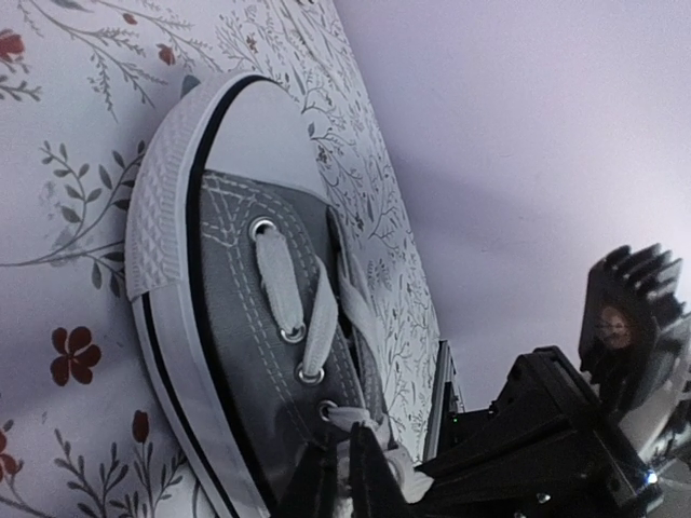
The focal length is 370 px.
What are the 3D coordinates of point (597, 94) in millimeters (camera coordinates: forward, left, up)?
(475, -429, 268)

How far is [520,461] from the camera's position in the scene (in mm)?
110

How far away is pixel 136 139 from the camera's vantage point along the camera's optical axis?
0.12 m

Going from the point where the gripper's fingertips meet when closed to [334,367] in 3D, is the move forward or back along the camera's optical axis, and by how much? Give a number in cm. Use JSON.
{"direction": "forward", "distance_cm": 2.0}

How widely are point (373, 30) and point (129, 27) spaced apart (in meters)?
0.55

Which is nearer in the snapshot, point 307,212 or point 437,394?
point 307,212

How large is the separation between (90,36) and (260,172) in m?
0.09

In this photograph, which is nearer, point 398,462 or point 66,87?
point 66,87

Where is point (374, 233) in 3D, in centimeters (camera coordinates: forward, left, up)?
(37.2, -3.3, 2.1)

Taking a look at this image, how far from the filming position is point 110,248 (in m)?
0.10

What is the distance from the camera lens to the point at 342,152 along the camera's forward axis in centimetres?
34.2

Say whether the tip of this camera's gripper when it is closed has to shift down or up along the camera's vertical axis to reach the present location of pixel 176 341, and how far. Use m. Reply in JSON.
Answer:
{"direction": "up", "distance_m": 0.029}

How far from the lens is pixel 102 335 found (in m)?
0.09

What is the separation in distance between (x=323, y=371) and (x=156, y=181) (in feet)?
0.25

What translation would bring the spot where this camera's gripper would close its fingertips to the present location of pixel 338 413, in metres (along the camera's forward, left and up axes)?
(0.018, 0.001, 0.000)

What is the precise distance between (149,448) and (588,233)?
2.237ft

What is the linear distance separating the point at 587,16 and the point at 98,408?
75.1cm

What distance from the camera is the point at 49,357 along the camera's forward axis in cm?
7.0

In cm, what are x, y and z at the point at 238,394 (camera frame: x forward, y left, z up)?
(9.4, 2.9, -3.9)

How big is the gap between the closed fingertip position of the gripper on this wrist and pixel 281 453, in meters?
0.02

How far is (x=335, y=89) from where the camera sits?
377mm

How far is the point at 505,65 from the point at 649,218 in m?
0.38

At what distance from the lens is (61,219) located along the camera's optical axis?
0.08 metres

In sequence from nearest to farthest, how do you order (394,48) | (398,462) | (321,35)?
1. (398,462)
2. (321,35)
3. (394,48)

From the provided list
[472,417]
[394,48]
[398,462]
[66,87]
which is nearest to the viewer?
[66,87]

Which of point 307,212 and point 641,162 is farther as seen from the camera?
point 641,162

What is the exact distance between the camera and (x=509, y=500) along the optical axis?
0.12m
